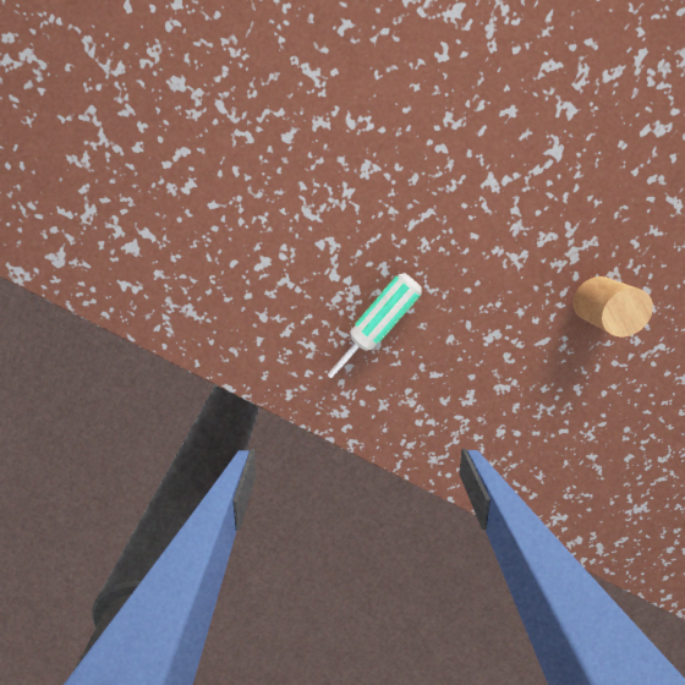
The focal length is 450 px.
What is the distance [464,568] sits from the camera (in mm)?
1333

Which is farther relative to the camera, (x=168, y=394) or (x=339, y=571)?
(x=339, y=571)

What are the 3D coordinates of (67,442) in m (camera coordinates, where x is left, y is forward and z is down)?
(0.701, 1.151, 0.255)

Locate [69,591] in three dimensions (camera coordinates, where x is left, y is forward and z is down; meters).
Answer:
(0.799, 1.318, 0.728)

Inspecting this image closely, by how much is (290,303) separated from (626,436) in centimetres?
29.8

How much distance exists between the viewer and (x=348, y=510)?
1.250 meters

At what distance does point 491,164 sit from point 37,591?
1649 mm

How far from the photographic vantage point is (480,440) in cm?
37.2

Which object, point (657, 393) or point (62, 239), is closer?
point (62, 239)

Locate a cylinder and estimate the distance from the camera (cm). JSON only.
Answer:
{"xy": [613, 306], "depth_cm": 29.7}

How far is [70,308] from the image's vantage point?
0.325 meters

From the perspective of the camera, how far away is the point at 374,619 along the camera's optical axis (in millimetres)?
1392

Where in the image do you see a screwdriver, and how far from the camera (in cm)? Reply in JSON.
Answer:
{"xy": [382, 316], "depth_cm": 31.0}

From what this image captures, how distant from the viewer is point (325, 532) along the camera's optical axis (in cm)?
127.3

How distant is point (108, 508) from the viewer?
1223 mm

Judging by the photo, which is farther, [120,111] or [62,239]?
[62,239]

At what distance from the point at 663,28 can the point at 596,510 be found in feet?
1.196

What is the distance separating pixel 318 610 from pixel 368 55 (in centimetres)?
148.2

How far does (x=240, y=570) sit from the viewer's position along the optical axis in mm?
1311
